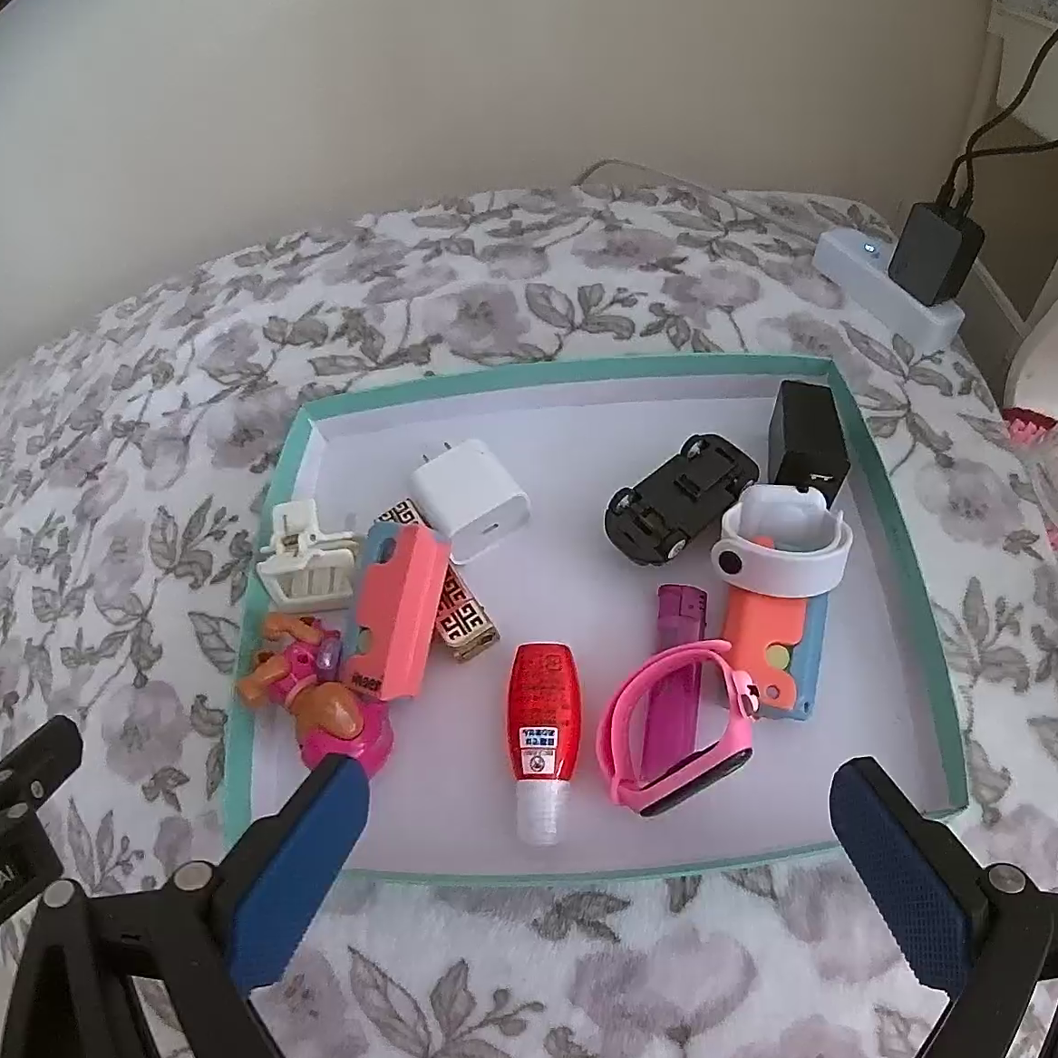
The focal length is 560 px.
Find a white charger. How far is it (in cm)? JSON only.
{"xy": [466, 493], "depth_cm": 23.5}
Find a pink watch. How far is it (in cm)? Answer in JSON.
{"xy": [653, 796], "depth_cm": 18.1}
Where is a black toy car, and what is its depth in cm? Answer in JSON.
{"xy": [653, 518], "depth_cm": 23.2}
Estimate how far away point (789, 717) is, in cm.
20.6
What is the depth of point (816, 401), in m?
0.237
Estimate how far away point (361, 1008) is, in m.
0.170
